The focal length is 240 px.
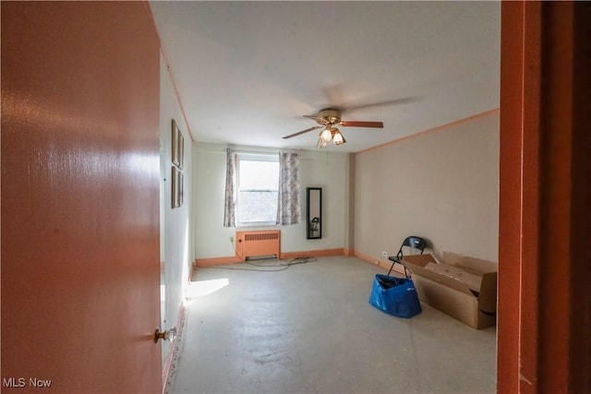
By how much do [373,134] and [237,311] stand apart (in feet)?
9.88

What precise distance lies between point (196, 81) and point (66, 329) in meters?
2.02

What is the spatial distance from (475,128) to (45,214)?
359cm

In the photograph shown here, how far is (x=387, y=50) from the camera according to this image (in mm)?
1539

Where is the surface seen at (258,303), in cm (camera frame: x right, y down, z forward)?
(-45, 126, 287)

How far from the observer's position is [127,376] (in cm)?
61

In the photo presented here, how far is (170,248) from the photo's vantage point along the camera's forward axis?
1859 millimetres

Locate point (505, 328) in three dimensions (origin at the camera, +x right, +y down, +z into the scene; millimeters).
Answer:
(375, 234, 430)

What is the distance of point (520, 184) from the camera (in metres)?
0.40

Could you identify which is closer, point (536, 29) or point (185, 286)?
point (536, 29)

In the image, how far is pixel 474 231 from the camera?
2834 millimetres

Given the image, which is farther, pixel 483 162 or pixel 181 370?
pixel 483 162

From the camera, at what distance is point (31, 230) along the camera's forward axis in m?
0.31

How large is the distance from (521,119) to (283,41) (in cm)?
141

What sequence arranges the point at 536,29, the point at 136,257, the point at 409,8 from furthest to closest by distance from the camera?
the point at 409,8, the point at 136,257, the point at 536,29

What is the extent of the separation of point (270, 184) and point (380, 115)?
257 centimetres

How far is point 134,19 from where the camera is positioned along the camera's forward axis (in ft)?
2.23

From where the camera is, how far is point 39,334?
31 cm

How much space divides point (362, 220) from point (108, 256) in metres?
4.78

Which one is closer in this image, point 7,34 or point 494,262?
point 7,34

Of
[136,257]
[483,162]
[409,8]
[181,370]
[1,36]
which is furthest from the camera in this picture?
[483,162]

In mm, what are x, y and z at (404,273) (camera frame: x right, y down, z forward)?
(1730, 1222, 3844)

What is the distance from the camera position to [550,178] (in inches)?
14.4
